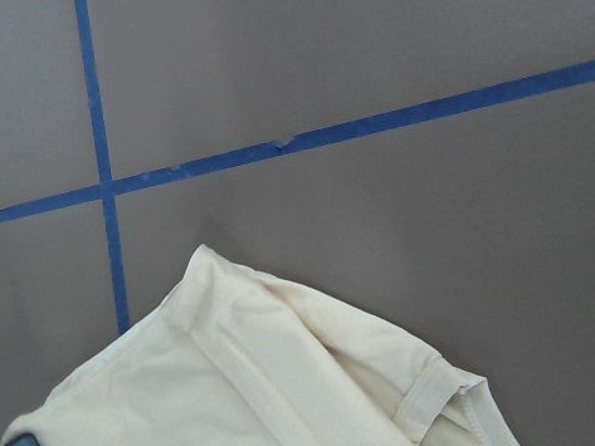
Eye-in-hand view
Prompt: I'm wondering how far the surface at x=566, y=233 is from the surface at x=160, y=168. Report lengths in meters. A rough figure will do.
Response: about 0.24 m

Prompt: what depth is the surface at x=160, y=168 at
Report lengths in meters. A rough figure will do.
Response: about 0.37 m

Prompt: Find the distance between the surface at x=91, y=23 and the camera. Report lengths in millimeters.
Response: about 396 mm

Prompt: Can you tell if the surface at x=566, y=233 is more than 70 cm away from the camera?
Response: no

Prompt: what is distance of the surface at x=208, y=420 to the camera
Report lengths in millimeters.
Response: about 345 mm

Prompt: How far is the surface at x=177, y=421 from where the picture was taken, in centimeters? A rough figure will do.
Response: about 35 cm

